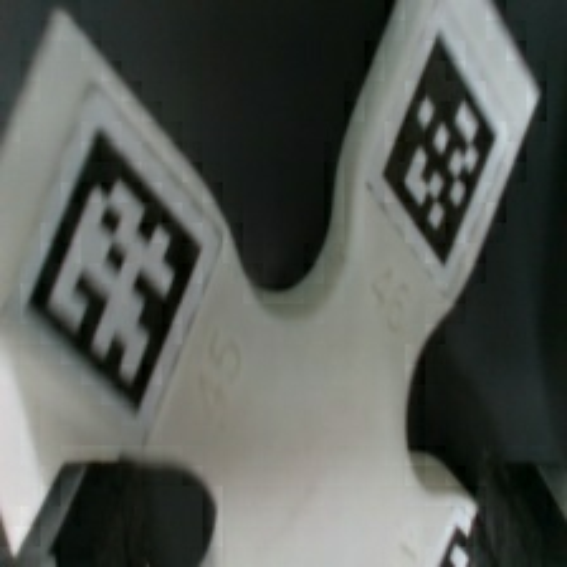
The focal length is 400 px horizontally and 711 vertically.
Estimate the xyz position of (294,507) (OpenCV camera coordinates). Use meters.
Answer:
(0.002, 0.029, 0.090)

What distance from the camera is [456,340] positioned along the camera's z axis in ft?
0.321

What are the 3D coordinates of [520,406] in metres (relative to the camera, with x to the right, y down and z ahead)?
(0.061, 0.019, 0.105)

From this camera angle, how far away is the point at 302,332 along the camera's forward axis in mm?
84

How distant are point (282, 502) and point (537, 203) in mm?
72

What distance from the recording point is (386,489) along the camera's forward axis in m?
0.092

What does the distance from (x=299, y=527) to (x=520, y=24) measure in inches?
3.17

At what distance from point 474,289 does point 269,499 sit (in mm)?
57

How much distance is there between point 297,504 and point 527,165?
70 mm

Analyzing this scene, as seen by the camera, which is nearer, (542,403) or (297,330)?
(297,330)

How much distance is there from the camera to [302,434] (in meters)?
0.088

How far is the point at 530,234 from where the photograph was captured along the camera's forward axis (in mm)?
97

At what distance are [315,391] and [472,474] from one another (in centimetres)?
4.3

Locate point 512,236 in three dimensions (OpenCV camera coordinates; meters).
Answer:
(0.055, -0.006, 0.098)

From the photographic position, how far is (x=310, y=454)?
0.089m

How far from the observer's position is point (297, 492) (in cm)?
9.0

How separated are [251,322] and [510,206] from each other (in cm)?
6.5

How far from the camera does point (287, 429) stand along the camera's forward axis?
0.087 metres

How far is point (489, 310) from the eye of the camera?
0.100 m
